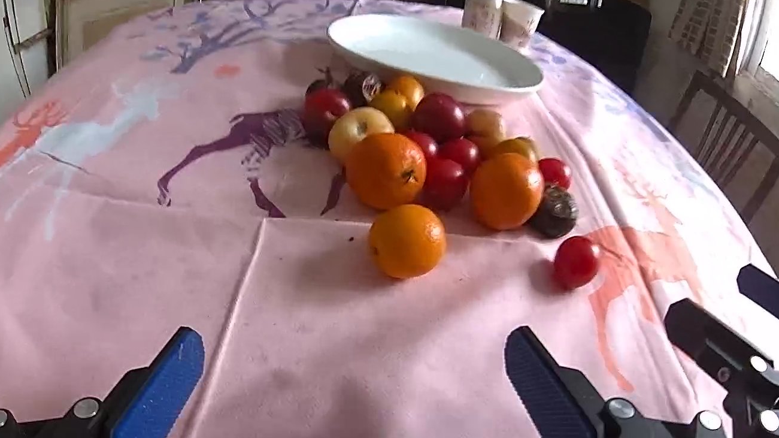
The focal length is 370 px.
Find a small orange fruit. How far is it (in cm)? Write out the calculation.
Location: (406, 238)
Endpoints: (371, 253), (444, 229)
Apparent span = √((444 - 371)² + (253 - 229)²) = 77 px
Real span ≈ 3.7 cm
Distance from the camera = focal length × real span / apparent span = 370 × 3.7 / 77 = 17.8 cm
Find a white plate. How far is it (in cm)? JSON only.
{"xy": [466, 65], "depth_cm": 41.9}
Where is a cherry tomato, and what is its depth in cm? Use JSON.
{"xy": [576, 257], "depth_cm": 17.7}
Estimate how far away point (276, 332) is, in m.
0.156
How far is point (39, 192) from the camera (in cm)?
20.0
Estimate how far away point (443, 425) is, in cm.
12.7
